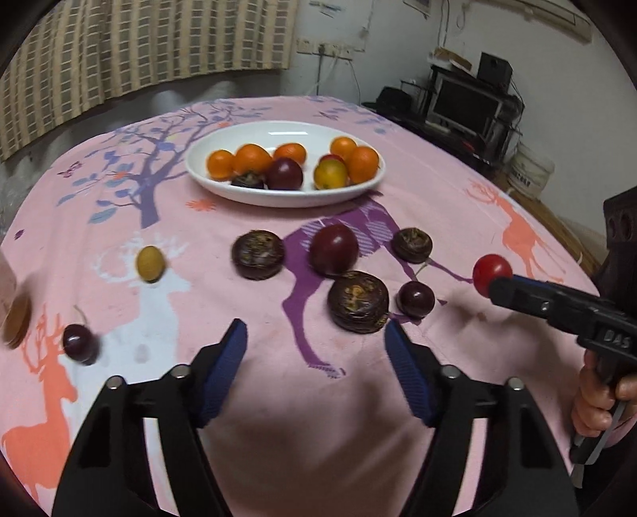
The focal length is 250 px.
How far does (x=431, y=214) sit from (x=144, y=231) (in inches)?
12.67

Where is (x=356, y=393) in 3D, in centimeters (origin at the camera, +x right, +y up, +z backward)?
(2.5, -7.9, -13.0)

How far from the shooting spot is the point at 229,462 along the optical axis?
92mm

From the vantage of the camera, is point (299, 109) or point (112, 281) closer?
point (112, 281)

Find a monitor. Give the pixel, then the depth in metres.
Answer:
(464, 107), 1.043 metres

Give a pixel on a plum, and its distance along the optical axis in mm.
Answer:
[333,249], 176 mm

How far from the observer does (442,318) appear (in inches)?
6.81

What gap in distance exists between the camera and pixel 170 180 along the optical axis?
0.864ft

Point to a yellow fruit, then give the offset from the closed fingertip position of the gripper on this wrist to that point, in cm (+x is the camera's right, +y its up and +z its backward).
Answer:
[150,263], offset (-12.7, 3.3, -2.9)

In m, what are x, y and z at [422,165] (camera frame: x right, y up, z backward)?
(0.186, 0.167, -0.373)

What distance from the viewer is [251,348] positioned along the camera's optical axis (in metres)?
0.144

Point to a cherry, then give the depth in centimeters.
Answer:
[415,298], 16.1 centimeters

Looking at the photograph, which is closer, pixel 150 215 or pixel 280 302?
pixel 280 302

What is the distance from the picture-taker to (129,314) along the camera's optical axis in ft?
0.465

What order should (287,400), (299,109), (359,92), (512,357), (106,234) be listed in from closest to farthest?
(287,400) → (512,357) → (106,234) → (299,109) → (359,92)

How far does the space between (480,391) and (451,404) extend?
0.017m

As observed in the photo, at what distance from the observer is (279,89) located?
970 mm

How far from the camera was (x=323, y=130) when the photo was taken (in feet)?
1.210

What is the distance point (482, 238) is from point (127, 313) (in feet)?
1.232

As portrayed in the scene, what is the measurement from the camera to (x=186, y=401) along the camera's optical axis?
0.061 meters

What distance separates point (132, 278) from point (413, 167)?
0.409 meters
